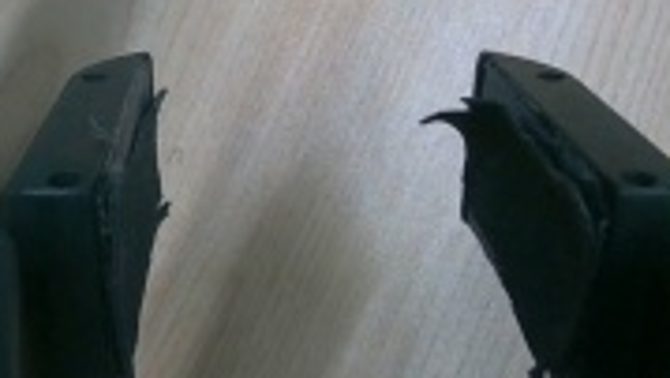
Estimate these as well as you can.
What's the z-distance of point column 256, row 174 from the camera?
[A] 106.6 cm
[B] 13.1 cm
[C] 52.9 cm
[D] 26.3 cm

B

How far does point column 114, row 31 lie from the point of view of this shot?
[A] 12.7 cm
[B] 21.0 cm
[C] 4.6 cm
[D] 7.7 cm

A

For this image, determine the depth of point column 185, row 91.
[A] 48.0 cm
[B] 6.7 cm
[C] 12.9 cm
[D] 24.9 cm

C

